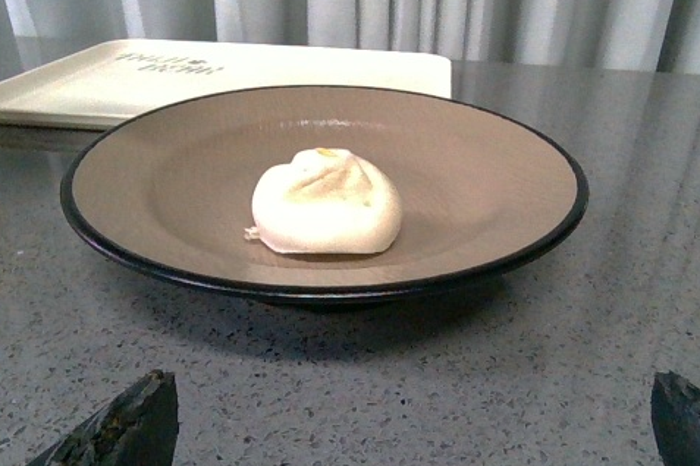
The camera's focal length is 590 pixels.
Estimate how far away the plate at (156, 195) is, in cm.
22.9
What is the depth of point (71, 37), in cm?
75.6
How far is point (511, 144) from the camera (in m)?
0.293
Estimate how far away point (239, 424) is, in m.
0.189
